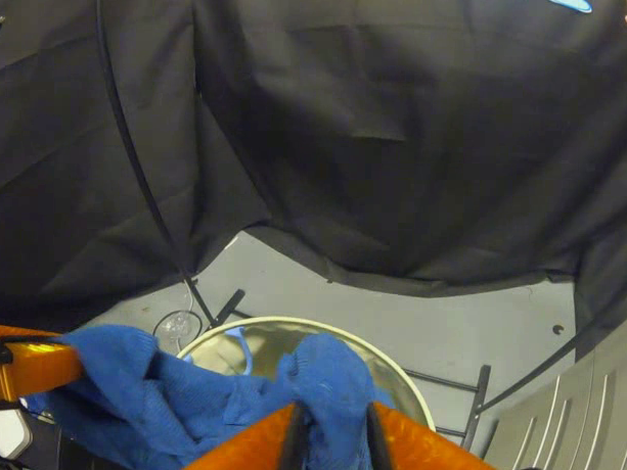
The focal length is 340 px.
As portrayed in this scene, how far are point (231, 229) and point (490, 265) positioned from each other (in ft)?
3.01

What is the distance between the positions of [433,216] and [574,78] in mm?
634

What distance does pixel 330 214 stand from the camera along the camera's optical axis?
3.336 feet

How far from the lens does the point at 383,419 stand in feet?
0.41

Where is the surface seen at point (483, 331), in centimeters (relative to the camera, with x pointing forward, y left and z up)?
(98.8, -59.1, -37.5)

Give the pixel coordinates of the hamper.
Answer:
(410, 386)

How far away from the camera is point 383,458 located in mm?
90

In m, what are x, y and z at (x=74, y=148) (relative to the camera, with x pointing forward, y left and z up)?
(0.681, 0.648, 0.280)

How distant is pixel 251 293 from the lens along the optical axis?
121.9cm

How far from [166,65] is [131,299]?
93.9cm

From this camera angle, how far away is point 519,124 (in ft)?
2.18

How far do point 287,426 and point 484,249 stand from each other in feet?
3.42

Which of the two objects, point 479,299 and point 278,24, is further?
point 479,299

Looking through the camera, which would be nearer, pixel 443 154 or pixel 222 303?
pixel 443 154

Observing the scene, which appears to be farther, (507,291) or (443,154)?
(507,291)

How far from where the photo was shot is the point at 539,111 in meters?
0.62

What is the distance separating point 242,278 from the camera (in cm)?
127.1

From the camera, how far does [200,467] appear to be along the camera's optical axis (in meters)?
0.08
